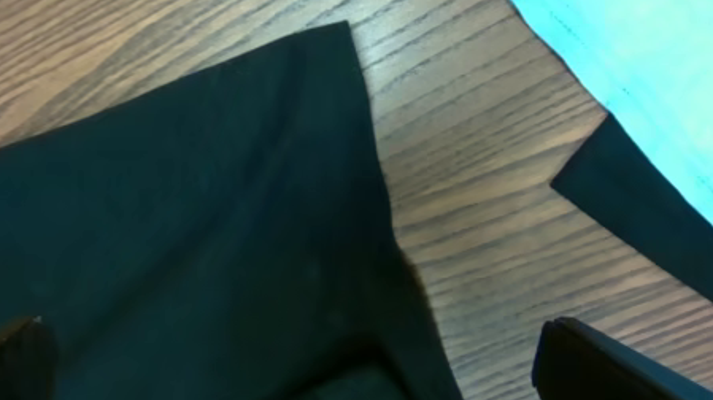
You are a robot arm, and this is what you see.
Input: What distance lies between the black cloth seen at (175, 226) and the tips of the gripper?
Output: Around 0.157 m, I'd say.
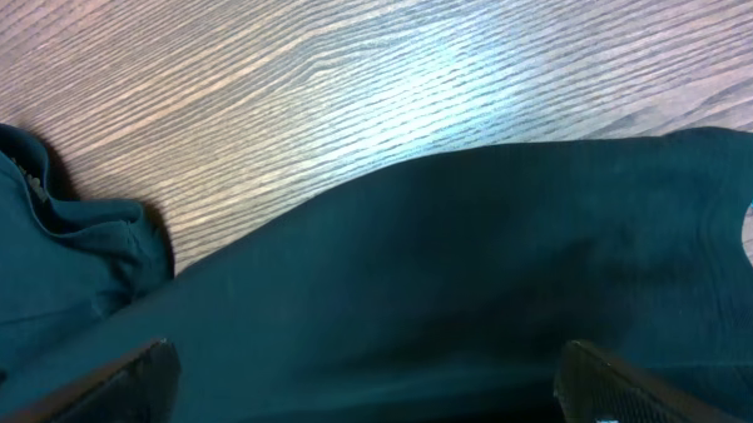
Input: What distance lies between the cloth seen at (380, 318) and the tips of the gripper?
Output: Around 0.141 m, I'd say.
